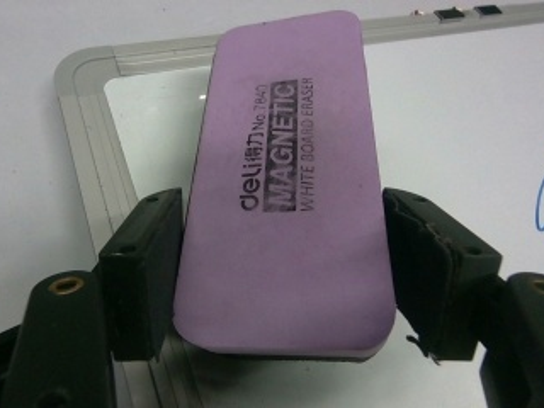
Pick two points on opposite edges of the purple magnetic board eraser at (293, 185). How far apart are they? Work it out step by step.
True span ~ 4.5 cm
Edges: (192, 185), (379, 185)
Span in pixels = 379 - 192 = 187 px
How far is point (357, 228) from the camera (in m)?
0.084
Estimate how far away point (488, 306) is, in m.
0.068
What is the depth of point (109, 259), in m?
0.068
